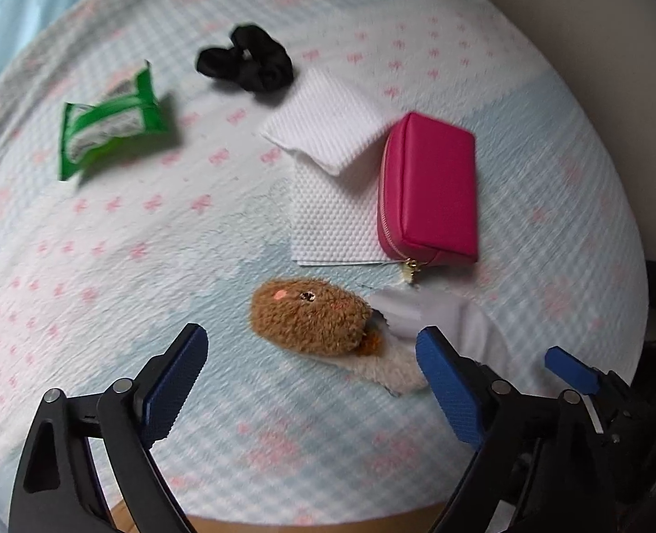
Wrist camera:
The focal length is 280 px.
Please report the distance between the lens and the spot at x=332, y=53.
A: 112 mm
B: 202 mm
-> B: 202 mm
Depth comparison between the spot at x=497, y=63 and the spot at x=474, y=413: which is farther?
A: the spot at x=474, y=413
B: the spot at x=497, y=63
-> B: the spot at x=497, y=63
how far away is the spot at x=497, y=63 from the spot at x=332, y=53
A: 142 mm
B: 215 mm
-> B: 215 mm
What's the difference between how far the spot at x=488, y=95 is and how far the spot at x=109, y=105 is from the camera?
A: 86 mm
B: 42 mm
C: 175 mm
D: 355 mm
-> A: 86 mm
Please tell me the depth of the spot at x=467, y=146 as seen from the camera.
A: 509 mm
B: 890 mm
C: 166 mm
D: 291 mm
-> C: 166 mm
